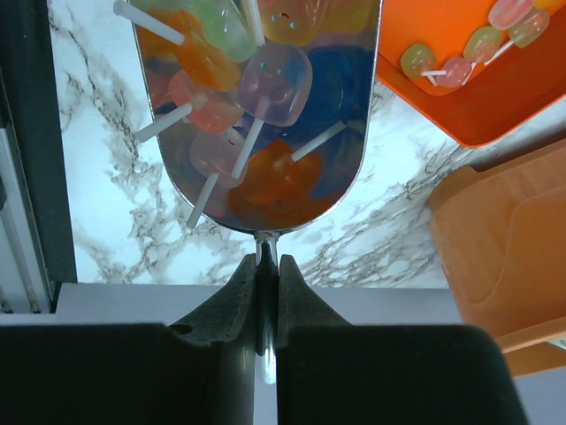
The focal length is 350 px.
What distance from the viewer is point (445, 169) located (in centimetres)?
34.5

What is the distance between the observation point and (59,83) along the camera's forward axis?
20.8cm

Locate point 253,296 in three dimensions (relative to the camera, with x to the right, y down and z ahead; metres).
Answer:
(-0.009, 0.023, 0.096)

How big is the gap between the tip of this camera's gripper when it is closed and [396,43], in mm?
164

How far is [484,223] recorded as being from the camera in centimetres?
30.5

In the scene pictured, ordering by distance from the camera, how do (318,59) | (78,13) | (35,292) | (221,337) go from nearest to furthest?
(221,337), (318,59), (78,13), (35,292)

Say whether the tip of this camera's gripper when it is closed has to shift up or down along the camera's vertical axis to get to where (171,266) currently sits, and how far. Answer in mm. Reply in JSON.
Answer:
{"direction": "down", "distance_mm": 42}

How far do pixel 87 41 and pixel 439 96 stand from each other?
0.232 m

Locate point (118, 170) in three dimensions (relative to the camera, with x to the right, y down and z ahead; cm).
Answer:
(-13.2, -3.5, 27.5)

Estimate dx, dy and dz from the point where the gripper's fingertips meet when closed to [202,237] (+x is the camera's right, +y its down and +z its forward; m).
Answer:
(-0.083, 0.006, 0.226)

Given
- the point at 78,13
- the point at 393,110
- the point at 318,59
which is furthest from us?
the point at 393,110

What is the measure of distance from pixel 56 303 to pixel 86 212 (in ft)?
0.725

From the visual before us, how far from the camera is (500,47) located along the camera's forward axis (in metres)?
0.231

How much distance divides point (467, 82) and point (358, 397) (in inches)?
11.03

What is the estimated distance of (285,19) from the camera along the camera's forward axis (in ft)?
0.330

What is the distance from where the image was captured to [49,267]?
38.9cm

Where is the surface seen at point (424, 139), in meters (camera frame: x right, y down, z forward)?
(0.122, -0.066, 0.304)

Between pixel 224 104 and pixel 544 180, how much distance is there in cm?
30.3

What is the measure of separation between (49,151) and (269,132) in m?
0.214

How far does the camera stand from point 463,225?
1.052ft

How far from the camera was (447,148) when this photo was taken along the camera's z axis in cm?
31.8

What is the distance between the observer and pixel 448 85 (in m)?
0.243

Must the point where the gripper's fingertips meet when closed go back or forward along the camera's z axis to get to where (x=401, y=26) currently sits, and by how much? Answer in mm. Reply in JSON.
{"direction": "forward", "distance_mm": 60}

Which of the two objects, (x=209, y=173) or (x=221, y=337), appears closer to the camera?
(x=221, y=337)

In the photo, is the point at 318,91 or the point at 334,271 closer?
the point at 318,91

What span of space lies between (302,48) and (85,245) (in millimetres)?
333
